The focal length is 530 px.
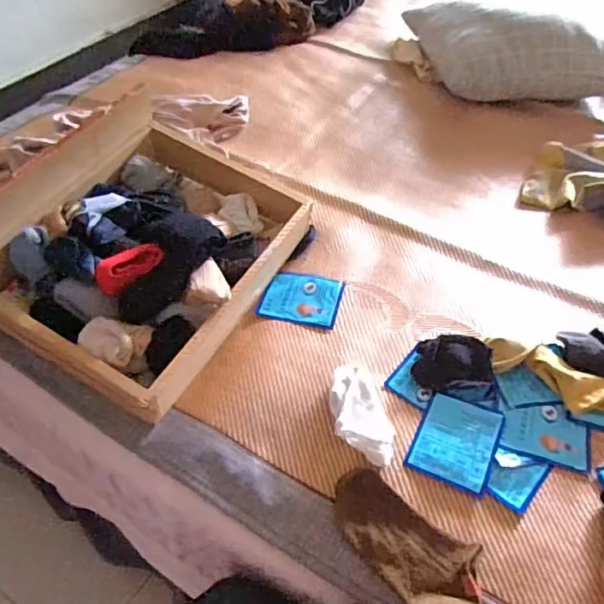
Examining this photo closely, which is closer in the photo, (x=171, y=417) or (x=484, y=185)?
(x=171, y=417)

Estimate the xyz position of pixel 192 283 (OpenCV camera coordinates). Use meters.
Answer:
(-0.130, -0.022, 0.635)

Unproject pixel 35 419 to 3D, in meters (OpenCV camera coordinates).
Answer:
(-0.364, 0.161, 0.730)

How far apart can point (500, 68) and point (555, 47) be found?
123 mm

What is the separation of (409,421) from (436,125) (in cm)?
65.1

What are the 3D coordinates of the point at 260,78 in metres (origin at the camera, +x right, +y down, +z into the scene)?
(-0.090, -0.487, 1.163)

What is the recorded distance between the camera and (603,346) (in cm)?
64.0

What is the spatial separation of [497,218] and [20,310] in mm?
727

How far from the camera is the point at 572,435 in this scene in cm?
61.1

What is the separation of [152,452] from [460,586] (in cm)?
35.4

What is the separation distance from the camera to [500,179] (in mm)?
928

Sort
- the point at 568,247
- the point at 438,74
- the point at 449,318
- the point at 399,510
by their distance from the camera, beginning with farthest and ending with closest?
the point at 438,74 > the point at 568,247 > the point at 449,318 > the point at 399,510

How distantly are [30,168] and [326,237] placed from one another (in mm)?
418

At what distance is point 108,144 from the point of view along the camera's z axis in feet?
2.513

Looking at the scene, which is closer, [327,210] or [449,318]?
[449,318]

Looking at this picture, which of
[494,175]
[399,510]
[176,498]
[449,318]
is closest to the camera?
[399,510]

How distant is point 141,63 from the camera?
4.151ft

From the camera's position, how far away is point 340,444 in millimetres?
613

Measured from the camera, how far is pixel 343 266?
0.791m

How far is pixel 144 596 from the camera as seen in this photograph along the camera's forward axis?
966mm

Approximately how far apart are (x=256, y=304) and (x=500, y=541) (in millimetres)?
413

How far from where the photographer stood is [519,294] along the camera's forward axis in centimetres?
76.6

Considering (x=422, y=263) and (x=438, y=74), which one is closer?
(x=422, y=263)
